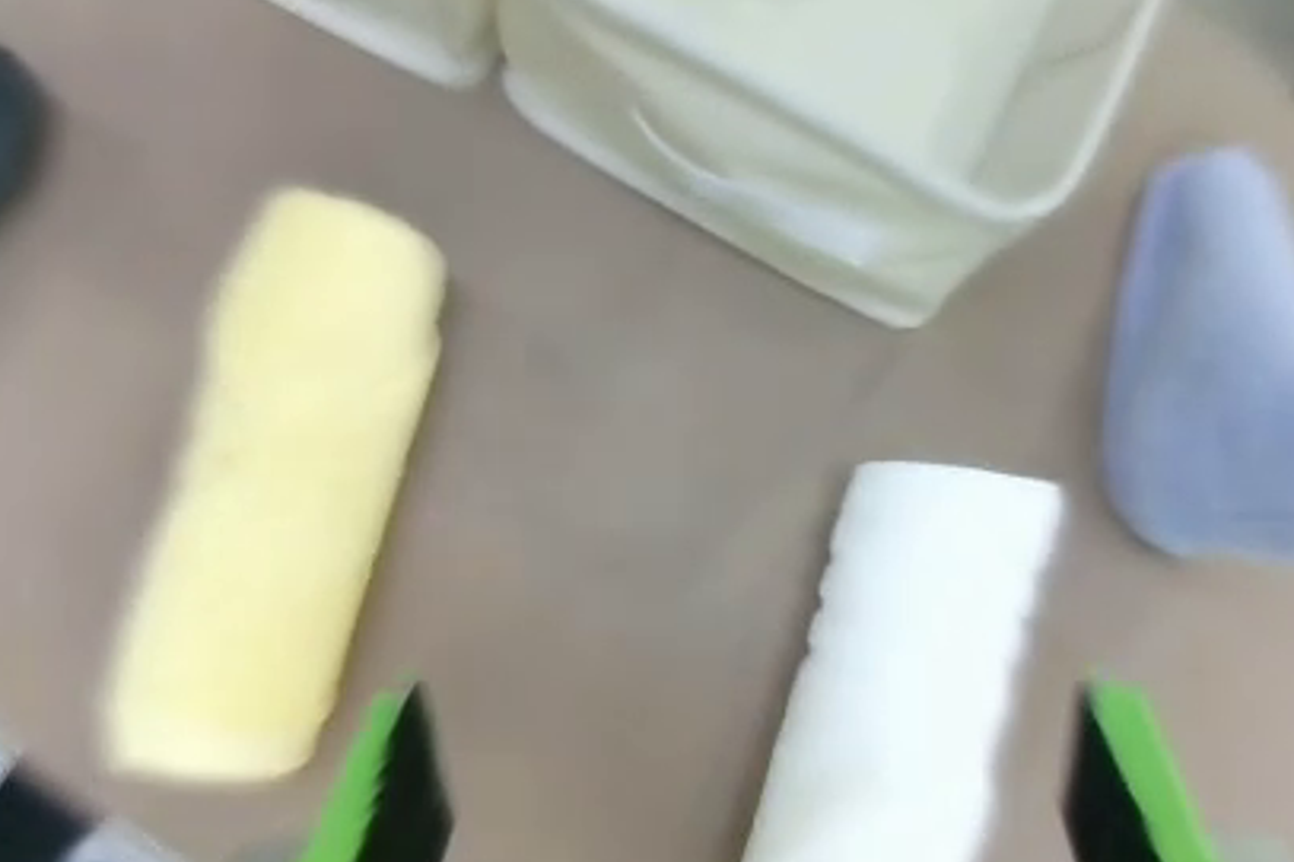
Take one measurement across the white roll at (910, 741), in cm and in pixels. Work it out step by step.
Real span ≈ 8.0 cm
Opposite edges: (791, 708), (993, 764)
Apparent span = √((993 − 791)² + (764 − 708)²) = 210 px
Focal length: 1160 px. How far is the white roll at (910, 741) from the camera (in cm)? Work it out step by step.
Distance from the camera = focal length × real span / apparent span = 1160 × 8.0 / 210 = 44.2 cm
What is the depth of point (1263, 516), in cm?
36.9
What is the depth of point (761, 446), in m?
0.488
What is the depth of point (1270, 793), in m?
0.506
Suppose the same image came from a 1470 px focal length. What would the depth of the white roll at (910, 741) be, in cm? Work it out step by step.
Distance from the camera = focal length × real span / apparent span = 1470 × 8.0 / 210 = 56.0 cm
